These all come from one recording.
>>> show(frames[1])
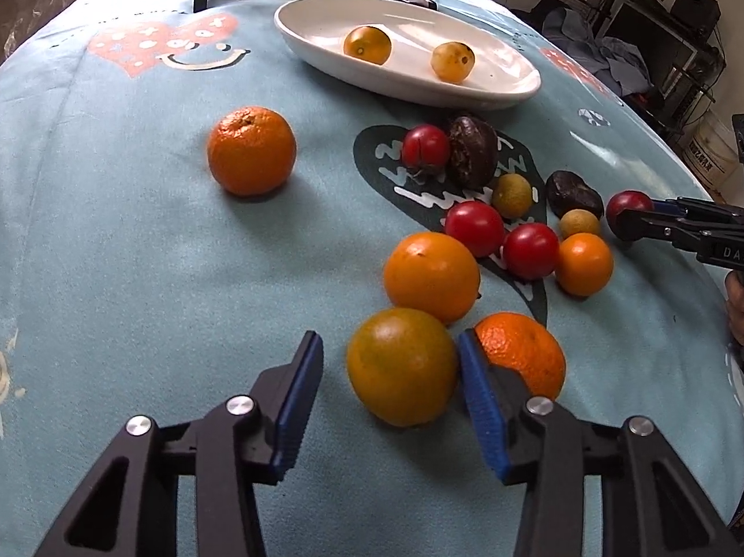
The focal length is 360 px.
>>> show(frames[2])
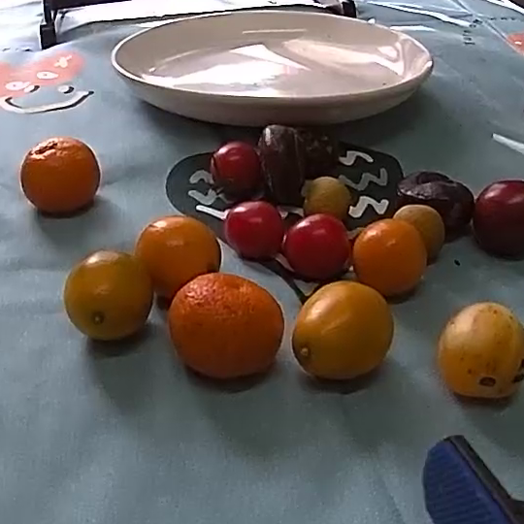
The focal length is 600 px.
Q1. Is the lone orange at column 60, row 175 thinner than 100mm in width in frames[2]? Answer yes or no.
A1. Yes

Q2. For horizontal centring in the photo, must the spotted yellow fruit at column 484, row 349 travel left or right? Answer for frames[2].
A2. Left

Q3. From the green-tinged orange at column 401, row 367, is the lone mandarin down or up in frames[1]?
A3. Up

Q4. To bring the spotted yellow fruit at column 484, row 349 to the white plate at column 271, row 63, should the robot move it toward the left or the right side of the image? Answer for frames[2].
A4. Left

